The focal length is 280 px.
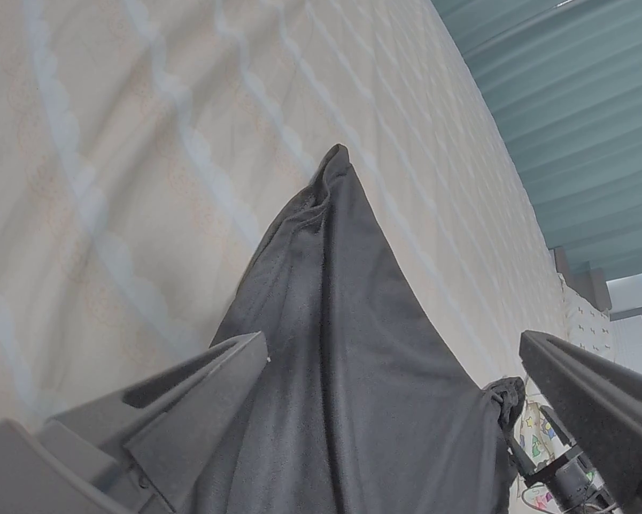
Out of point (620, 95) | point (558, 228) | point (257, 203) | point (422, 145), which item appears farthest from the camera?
point (558, 228)

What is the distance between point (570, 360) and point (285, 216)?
0.605ft

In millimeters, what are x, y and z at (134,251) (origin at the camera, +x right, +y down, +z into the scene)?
(-102, 1, 144)

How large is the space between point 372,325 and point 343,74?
0.28 m

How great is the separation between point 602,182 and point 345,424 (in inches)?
65.82

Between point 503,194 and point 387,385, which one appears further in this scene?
point 503,194

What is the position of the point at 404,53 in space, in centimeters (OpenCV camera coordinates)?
(14.1, -37.8, 41.5)

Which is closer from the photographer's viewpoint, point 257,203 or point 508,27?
point 257,203

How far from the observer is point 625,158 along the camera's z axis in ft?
2.57

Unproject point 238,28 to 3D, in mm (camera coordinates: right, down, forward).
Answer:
(-84, -191, 194)

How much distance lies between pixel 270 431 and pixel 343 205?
176 millimetres

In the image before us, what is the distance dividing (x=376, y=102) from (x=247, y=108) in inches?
7.60

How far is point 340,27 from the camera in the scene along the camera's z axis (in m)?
0.30

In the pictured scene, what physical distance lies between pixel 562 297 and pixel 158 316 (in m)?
1.44

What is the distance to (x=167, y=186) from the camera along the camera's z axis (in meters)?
0.16

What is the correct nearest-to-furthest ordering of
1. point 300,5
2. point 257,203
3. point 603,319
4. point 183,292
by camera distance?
1. point 183,292
2. point 257,203
3. point 300,5
4. point 603,319

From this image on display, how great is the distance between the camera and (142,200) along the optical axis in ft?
0.49

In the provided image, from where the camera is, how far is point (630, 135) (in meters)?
0.70

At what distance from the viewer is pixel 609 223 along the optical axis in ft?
3.39

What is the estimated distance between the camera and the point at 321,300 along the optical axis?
20.9 centimetres

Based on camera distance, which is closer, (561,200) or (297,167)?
(297,167)

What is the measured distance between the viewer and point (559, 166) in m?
1.04

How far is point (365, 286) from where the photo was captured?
23.8cm
